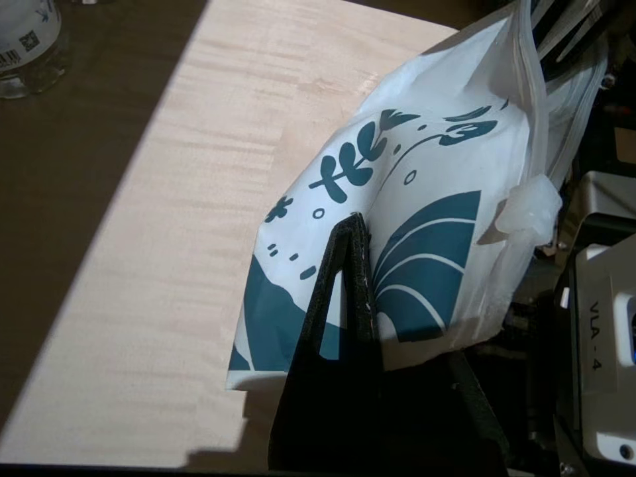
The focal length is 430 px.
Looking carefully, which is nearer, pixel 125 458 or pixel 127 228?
pixel 125 458

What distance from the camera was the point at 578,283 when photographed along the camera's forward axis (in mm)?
420

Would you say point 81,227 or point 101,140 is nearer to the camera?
point 81,227

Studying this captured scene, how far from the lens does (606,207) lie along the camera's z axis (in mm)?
431

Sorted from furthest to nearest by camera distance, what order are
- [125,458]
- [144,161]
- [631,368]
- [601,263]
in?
[601,263]
[631,368]
[144,161]
[125,458]

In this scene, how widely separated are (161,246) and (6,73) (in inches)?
5.08

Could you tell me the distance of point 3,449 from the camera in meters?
0.188

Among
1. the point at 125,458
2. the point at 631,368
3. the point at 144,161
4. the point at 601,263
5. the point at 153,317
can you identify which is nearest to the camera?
the point at 125,458

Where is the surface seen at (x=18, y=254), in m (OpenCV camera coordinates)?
(-0.153, 0.008, 0.222)

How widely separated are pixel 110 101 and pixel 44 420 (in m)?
0.180

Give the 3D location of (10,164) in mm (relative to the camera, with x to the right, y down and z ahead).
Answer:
(-171, -41, 242)

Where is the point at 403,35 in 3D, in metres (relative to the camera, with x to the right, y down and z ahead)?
(0.063, -0.147, 0.311)

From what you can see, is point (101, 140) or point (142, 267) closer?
point (142, 267)

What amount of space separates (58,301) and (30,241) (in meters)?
0.038

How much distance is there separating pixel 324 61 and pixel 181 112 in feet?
0.336

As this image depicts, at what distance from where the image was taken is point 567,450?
0.381 m

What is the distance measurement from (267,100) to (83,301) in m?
0.158

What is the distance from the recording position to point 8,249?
22.3 centimetres

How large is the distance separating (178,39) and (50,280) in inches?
6.88

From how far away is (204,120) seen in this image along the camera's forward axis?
26.5cm

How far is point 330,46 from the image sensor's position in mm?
300

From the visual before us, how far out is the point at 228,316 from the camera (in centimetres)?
21.9

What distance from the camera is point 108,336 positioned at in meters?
0.210
